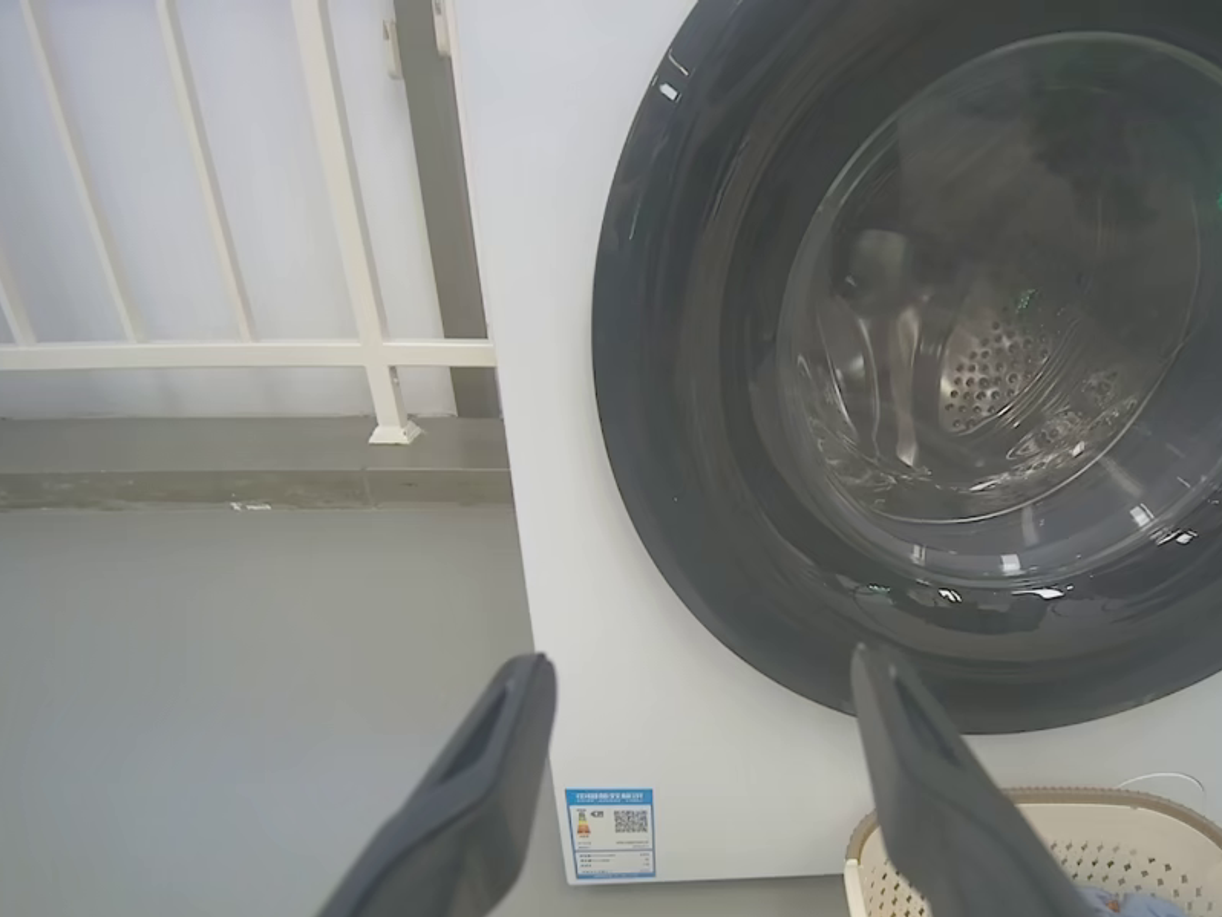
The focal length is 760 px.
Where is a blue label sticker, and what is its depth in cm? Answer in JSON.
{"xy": [613, 816], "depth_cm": 55.6}
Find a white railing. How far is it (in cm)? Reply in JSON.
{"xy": [375, 349], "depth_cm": 108.9}
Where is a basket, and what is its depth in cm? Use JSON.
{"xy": [1130, 839], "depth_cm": 55.6}
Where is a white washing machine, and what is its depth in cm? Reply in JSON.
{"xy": [1002, 288], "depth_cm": 42.5}
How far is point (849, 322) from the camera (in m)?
0.422
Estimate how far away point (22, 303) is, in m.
1.035
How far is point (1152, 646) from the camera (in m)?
0.463
